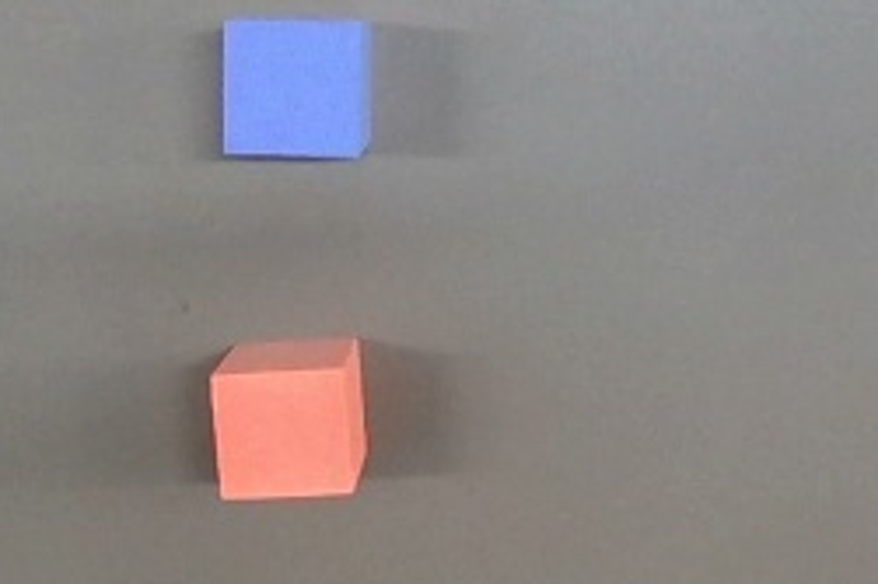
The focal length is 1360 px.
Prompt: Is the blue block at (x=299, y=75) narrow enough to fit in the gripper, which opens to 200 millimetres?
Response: Yes.

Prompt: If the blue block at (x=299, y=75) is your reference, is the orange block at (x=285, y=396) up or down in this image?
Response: down

